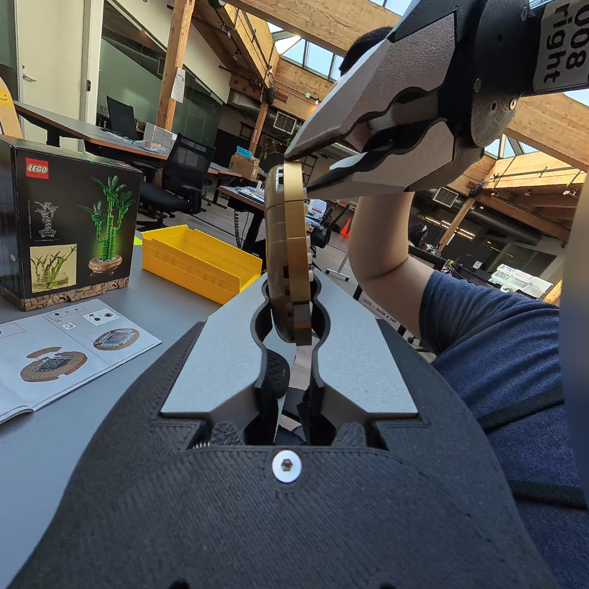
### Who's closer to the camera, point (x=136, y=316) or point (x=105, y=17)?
Point (x=136, y=316) sits closer.

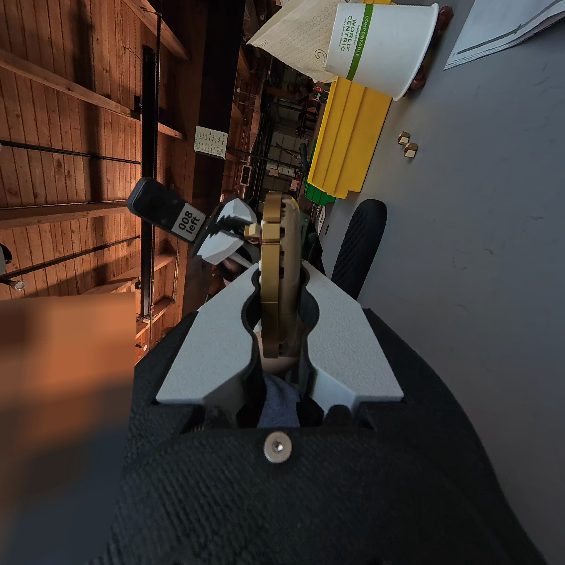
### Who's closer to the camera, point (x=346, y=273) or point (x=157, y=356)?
Point (x=157, y=356) sits closer.

